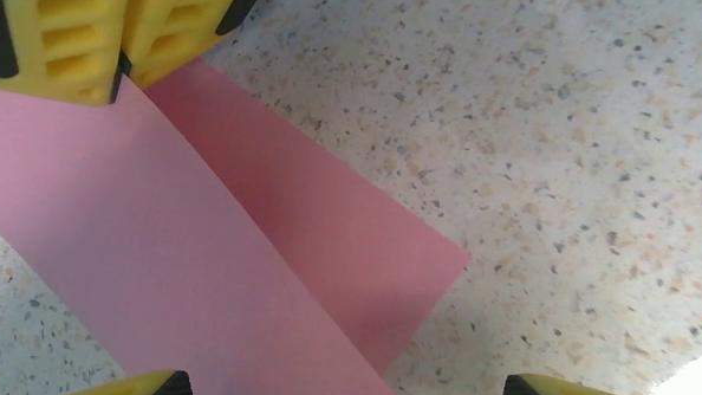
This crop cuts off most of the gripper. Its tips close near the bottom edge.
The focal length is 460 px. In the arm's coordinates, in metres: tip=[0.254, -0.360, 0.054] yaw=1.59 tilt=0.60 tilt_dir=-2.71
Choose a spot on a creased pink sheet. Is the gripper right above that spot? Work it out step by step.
Creased pink sheet: at (376, 266)
Where the gripper would land: (375, 364)
Gap right in the image ≈ -0.002 m
Gap up in the image ≈ 0.025 m
Image right, in the arm's axes = (cos(yaw), sin(yaw)) = (cos(1.59), sin(1.59)) = (-0.019, 1.000)
Image up, in the arm's axes = (-sin(yaw), cos(yaw)) = (-1.000, -0.019)
Move = gap right × image right + gap up × image up = -0.002 × (-0.019, 1.000) + 0.025 × (-1.000, -0.019) = (-0.025, -0.002) m
New position = tip + move = (0.254, -0.360) + (-0.025, -0.002) = (0.229, -0.362) m
Distance to move = √((-0.025)² + (-0.002)²) = 0.025 m
Lined up (within 0.02 m)? 0.025 ≥ 0.02, so no
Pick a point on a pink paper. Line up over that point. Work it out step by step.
Pink paper: at (258, 347)
Where the gripper would land: (375, 364)
Gap right in the image ≈ -0.032 m
Gap up in the image ≈ 0.004 m
Image right, in the arm's axes = (cos(yaw), sin(yaw)) = (cos(1.59), sin(1.59)) = (-0.019, 1.000)
Image up, in the arm's axes = (-sin(yaw), cos(yaw)) = (-1.000, -0.019)
Move = gap right × image right + gap up × image up = -0.032 × (-0.019, 1.000) + 0.004 × (-1.000, -0.019) = (-0.003, -0.032) m
New position = tip + move = (0.254, -0.360) + (-0.003, -0.032) = (0.251, -0.392) m
Distance to move = √((-0.003)² + (-0.032)²) = 0.032 m
Lined up already (within 0.02 m)? 0.032 ≥ 0.02, so no
